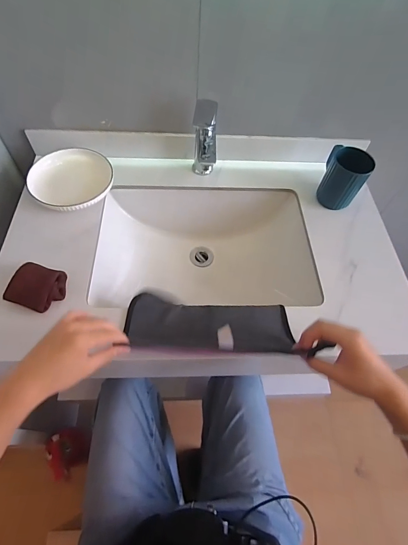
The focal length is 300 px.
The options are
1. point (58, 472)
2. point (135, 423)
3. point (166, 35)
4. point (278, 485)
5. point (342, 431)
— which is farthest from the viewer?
point (342, 431)

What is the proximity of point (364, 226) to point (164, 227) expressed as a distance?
46.5cm

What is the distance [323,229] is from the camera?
644mm

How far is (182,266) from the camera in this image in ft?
2.509

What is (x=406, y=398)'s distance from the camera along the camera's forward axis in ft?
1.222

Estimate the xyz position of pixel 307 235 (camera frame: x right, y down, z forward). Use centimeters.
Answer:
(22.2, -8.0, 64.3)

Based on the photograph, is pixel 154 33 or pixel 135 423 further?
pixel 135 423

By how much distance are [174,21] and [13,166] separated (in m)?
0.476

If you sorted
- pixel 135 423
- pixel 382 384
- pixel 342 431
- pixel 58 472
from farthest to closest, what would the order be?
pixel 342 431 > pixel 58 472 > pixel 135 423 > pixel 382 384

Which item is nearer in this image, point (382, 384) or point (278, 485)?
point (382, 384)

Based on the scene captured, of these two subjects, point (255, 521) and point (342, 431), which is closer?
point (255, 521)

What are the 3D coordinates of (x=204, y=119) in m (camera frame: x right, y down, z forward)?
(0.002, -0.314, 0.614)

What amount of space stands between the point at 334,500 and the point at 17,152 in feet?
5.274

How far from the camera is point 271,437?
68.5 cm

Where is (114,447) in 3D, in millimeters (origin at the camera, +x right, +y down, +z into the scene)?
(-193, 377, 643)

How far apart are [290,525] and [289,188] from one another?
0.693 m

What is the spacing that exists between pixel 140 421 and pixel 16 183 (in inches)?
24.74

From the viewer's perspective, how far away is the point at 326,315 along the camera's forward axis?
55.2 centimetres

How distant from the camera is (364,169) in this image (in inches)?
23.55

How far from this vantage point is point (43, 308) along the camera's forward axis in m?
0.516

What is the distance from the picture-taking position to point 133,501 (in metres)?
0.576

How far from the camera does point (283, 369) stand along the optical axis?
78.9 centimetres

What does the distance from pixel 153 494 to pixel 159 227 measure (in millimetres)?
577
